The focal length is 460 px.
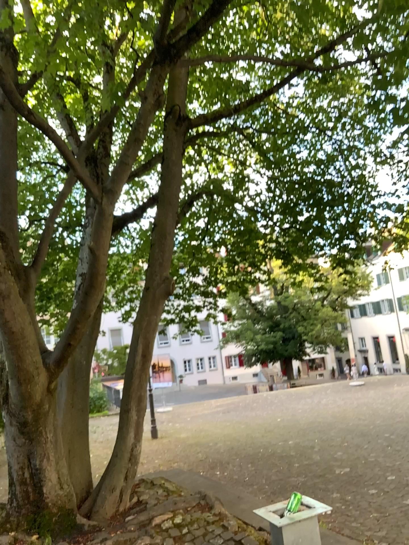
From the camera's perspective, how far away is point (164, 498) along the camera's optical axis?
4.16m

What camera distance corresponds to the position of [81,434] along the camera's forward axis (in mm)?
4477

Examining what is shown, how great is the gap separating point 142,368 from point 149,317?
506mm

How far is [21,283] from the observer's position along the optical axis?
3.23 metres

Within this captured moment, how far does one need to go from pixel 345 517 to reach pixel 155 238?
308cm

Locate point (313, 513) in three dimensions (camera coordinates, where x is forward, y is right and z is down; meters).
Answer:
(2.74, 0.66, 1.48)

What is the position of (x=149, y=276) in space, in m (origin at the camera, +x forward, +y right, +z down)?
(4.38, -0.52, 0.10)

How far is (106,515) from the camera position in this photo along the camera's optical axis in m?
3.88

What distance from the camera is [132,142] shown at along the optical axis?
307 centimetres

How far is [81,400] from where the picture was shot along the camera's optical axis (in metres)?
4.49

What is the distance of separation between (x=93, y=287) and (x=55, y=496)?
1935mm

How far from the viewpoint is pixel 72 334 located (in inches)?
145

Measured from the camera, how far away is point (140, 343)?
4426mm

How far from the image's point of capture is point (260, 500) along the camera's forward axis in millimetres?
4402

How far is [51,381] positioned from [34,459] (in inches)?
26.9

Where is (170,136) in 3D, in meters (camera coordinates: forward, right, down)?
(4.53, -0.33, -1.30)
